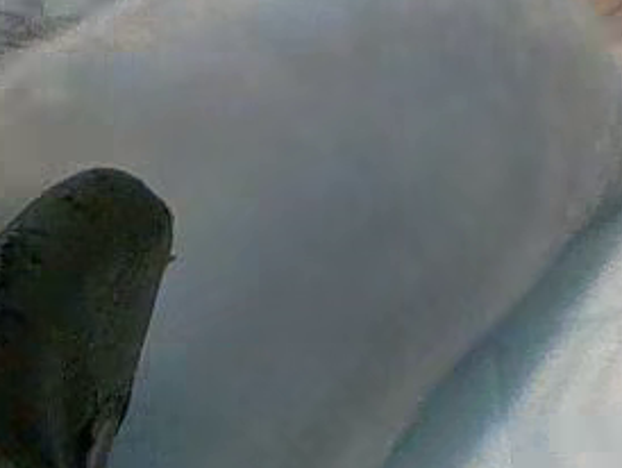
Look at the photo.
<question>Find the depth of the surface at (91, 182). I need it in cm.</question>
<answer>10.0 cm</answer>
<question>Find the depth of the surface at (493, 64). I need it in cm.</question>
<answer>38.7 cm</answer>
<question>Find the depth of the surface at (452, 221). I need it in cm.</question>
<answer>37.6 cm</answer>
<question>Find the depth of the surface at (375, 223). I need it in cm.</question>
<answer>35.6 cm</answer>
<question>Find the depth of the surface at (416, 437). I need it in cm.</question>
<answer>42.3 cm</answer>
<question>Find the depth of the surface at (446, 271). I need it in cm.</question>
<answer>37.7 cm</answer>
